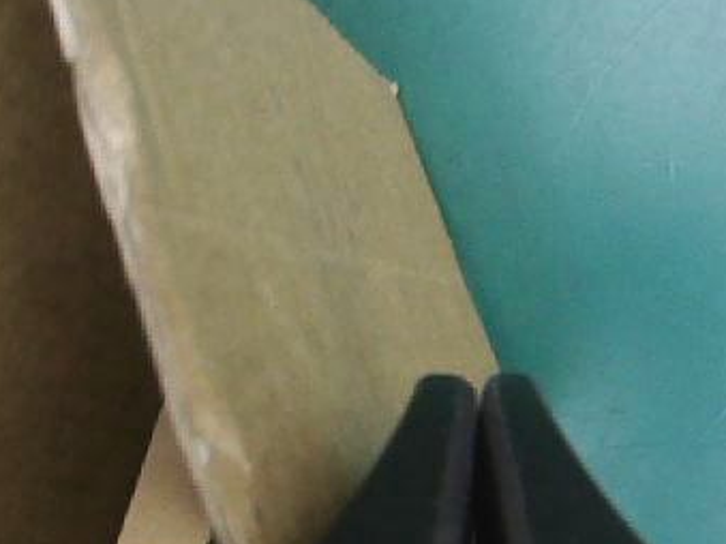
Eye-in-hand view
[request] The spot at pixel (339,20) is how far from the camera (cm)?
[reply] 27.7
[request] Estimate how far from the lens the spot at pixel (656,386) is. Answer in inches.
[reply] 10.3
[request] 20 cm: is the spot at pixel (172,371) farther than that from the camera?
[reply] no
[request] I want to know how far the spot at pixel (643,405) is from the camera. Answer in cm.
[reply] 26.4
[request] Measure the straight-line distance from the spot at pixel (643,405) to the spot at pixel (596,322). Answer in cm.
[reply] 2.4
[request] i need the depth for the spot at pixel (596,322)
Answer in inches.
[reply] 10.4
